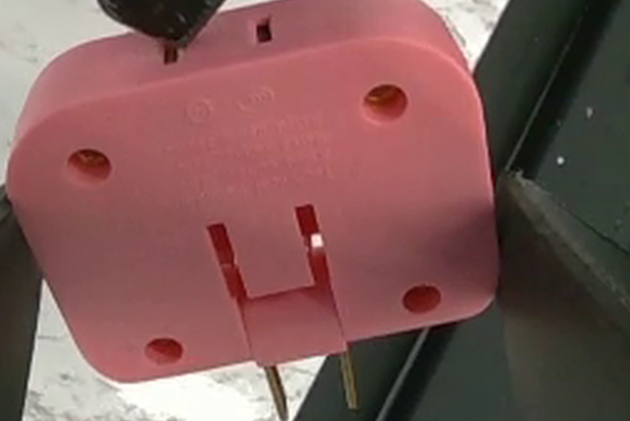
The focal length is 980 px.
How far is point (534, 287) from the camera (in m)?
0.122
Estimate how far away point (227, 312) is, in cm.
14.2
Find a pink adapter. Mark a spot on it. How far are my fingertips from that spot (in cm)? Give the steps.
Where the fingertips would meet: pixel (270, 202), depth ~ 14.9 cm
Pink adapter: pixel (270, 195), depth ~ 13.2 cm
Forward = object depth - fingertip depth = 13.2 - 14.9 = -1.7 cm
Right of the fingertips ~ 0.0 cm
Down from the fingertips ~ -0.3 cm
Total distance = sqrt(forward**2 + right**2 + down**2) = sqrt((-1.7)**2 + 0.0**2 + (-0.3)**2) = 1.7 cm
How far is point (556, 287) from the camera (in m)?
0.111
